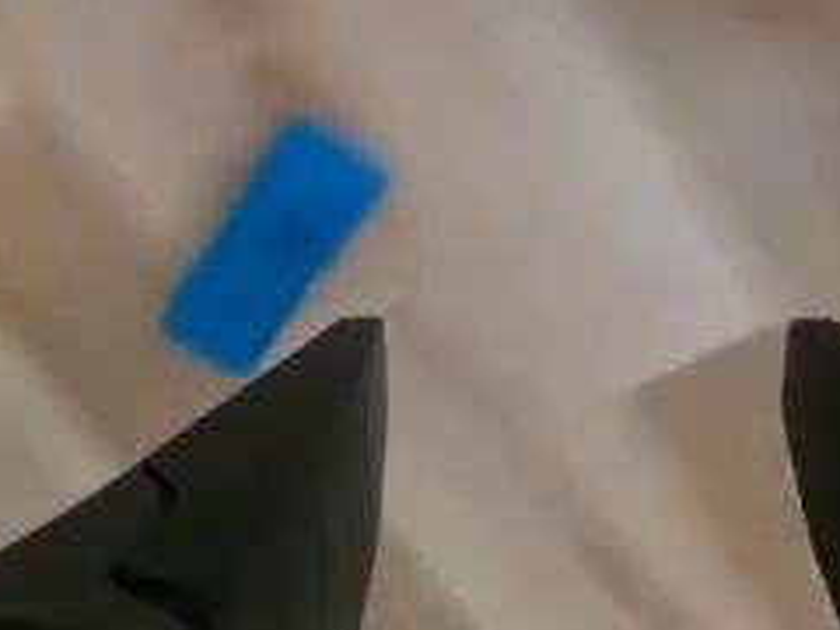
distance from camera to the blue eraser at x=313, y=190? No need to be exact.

Its depth is about 20 centimetres.

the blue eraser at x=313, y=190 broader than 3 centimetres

no

